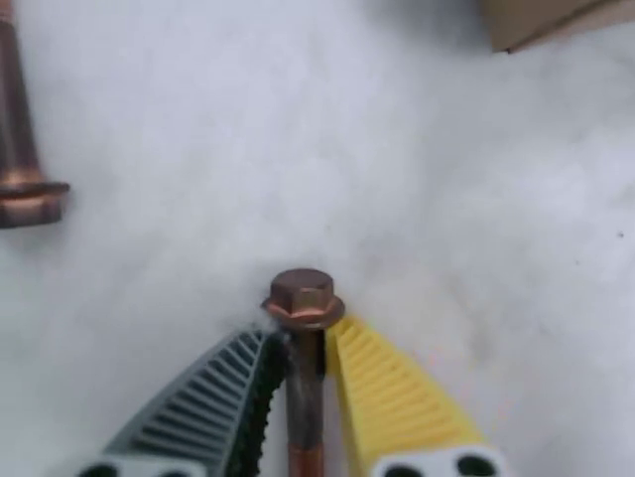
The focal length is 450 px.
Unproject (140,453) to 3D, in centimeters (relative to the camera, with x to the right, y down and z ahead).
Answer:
(-3.1, 3.8, 7.9)

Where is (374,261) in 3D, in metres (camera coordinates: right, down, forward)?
(0.014, 0.006, 0.114)

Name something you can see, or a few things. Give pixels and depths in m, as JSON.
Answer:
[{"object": "copper bolt", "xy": [303, 297], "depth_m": 0.103}]

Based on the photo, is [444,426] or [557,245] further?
[557,245]

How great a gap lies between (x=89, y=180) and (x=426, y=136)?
82mm

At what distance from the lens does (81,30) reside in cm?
10.2

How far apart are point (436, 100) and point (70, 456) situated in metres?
0.134

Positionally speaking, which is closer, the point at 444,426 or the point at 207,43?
the point at 444,426

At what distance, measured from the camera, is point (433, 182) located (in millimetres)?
110

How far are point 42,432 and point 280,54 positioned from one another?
0.117 m

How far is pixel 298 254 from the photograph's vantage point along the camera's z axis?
0.113 meters

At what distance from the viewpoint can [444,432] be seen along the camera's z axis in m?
0.082

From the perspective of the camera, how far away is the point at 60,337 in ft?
0.381

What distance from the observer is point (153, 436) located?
0.082 meters

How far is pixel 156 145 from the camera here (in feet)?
0.352

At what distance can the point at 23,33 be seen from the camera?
0.102 m
